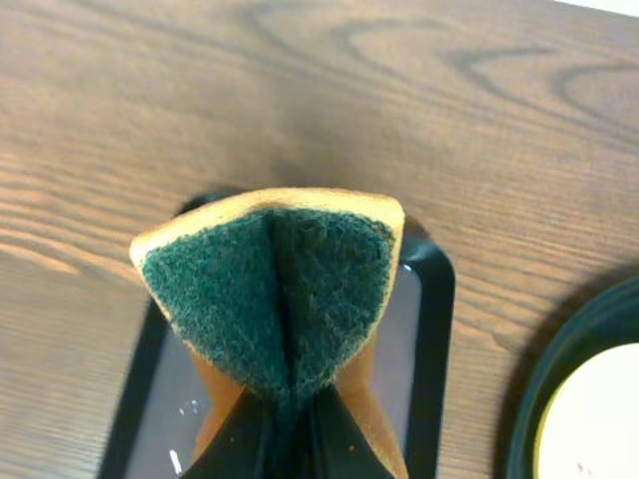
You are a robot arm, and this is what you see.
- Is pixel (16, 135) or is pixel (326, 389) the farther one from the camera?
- Pixel (16, 135).
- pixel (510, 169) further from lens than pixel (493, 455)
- Yes.
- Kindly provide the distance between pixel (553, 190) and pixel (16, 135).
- 431 mm.
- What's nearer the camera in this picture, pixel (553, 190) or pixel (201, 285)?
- Pixel (201, 285).
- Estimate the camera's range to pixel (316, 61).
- 373 mm.
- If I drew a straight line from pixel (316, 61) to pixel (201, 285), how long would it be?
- 336 mm.
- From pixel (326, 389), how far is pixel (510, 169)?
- 338 mm.
